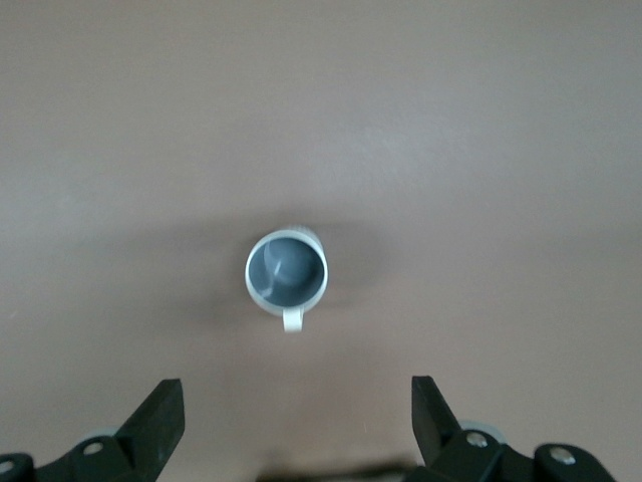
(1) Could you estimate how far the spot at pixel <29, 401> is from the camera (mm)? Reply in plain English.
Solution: The camera is separated from the spot at pixel <29, 401> by 511 mm.
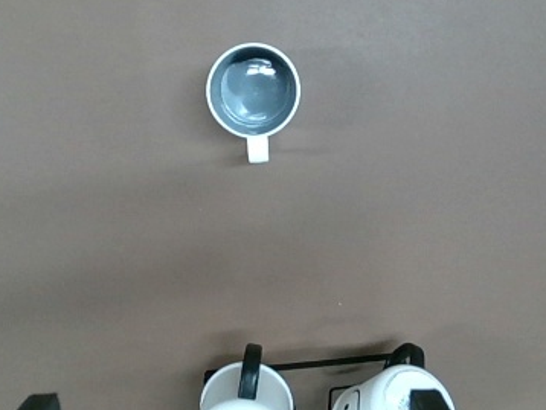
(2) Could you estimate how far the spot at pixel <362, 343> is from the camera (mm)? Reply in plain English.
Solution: The camera is separated from the spot at pixel <362, 343> by 658 mm.
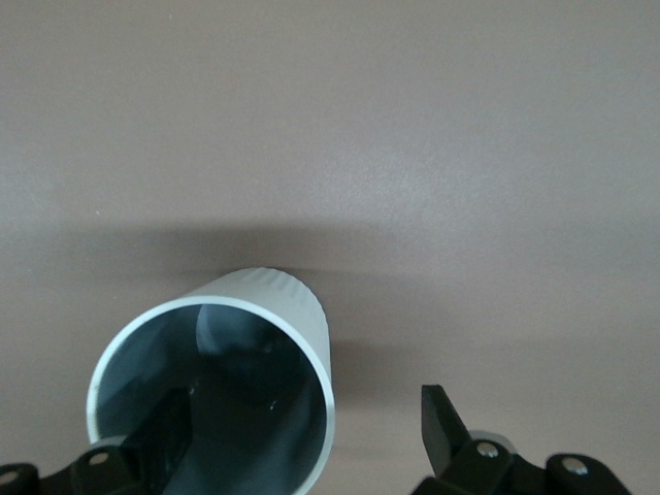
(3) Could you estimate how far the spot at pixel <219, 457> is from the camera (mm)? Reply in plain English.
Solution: The camera is separated from the spot at pixel <219, 457> by 167 mm.
